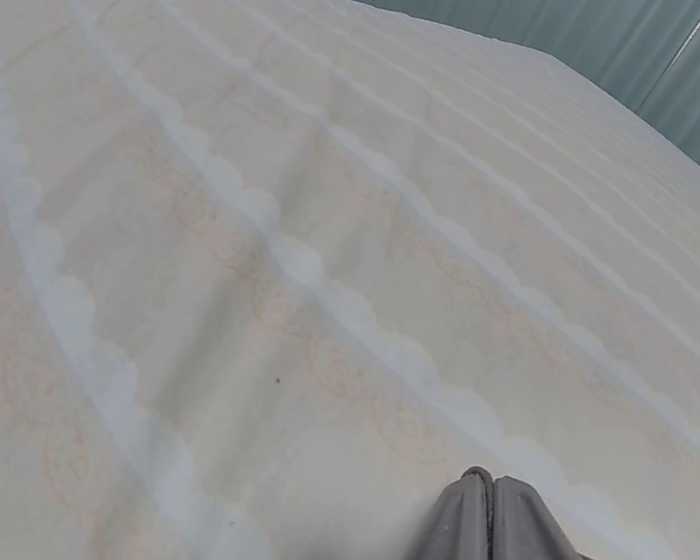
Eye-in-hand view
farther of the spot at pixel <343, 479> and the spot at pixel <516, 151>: The spot at pixel <516, 151>.
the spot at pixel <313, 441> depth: 11.0cm.
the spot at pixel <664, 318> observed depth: 18.8cm.
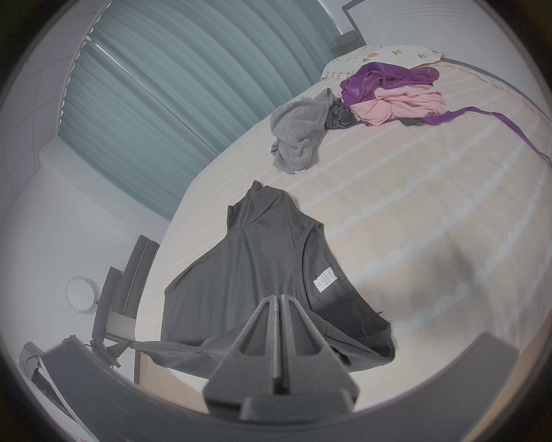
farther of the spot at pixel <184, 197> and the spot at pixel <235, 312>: The spot at pixel <184, 197>.
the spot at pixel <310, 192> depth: 29.5cm.
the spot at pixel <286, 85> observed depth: 105.1cm.
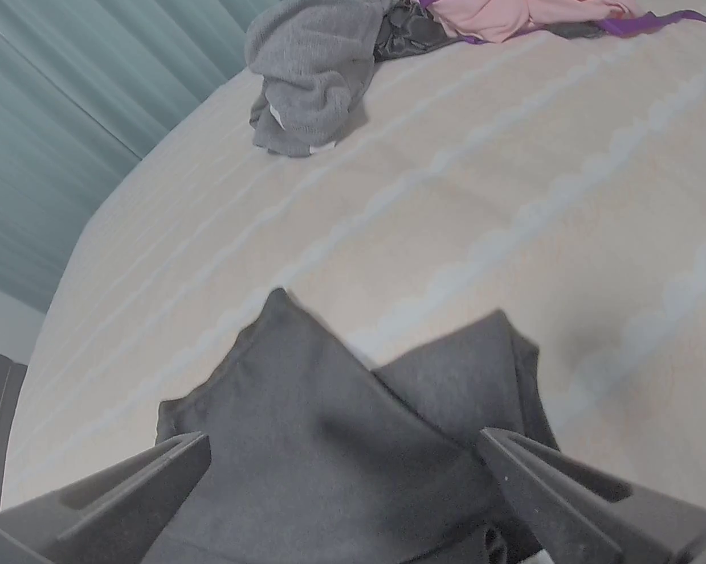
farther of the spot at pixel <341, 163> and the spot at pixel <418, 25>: The spot at pixel <418, 25>.
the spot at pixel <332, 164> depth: 24.8cm.
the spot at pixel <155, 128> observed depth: 116.0cm.
